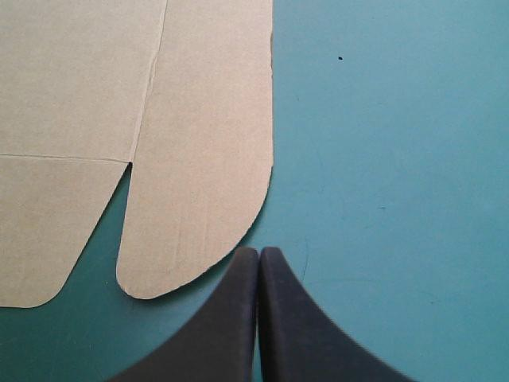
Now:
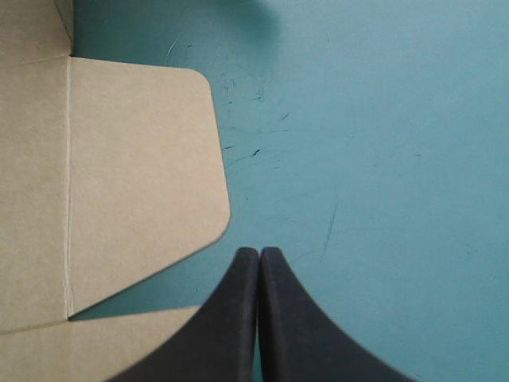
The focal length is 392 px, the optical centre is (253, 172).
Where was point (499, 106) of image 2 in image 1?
[453, 163]
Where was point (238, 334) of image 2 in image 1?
on the gripper
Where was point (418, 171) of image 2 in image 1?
[382, 224]
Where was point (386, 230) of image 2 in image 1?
[354, 282]
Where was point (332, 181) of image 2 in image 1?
[303, 234]
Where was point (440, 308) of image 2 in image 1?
[406, 359]
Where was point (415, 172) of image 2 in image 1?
[379, 225]
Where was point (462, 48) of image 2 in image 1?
[418, 111]
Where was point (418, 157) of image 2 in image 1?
[382, 211]
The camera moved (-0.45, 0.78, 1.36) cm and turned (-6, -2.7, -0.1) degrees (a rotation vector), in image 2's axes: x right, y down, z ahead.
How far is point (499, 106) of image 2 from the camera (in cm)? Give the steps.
In image 1: (453, 163)
Lens distortion: small
Without the rotation = (453, 163) rotated by (6, 2.7, 0.1) degrees = (479, 121)
Shift in x = 479 - 499 = -20 px
Pixels from centre = 479 - 253 = 226 px
Depth = (focal length * move right - pixels from centre * move ahead) / shift = (392 * (-0.45) - 226 * 1.36) / (-20) = (-176.4 - 307.36) / (-20) = -483.76 / (-20) = 24.2 cm
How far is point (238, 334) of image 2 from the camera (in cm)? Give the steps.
In image 1: it moves with the camera, so can't triangulate
Depth ~ 7.4 cm
